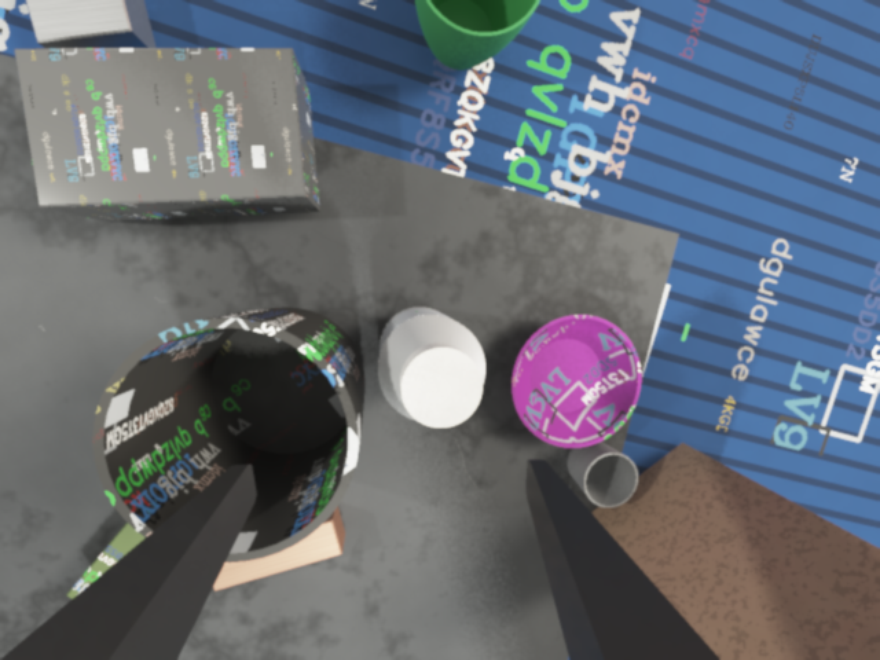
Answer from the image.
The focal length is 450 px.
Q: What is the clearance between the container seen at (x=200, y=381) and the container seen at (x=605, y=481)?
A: about 136 millimetres
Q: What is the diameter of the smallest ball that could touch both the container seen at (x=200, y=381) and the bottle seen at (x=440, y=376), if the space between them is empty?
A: about 10 millimetres
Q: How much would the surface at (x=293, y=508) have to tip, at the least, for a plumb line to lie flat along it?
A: about 0°
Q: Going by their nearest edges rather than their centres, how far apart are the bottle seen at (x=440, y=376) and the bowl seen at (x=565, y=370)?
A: about 30 millimetres
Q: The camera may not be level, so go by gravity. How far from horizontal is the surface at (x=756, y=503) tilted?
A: about 90°
